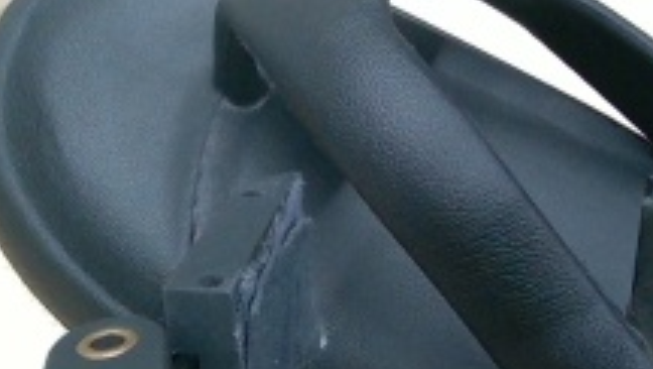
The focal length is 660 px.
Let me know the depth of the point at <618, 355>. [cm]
Looks like 11.2 cm.
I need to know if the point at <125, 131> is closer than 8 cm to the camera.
No.
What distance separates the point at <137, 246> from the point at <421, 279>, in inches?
My estimate is 2.4 in.
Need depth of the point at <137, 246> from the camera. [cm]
Depth: 14.7 cm.
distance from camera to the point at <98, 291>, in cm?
Looks like 14.2 cm.
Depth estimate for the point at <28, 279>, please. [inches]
It's roughly 5.9 in from the lens.
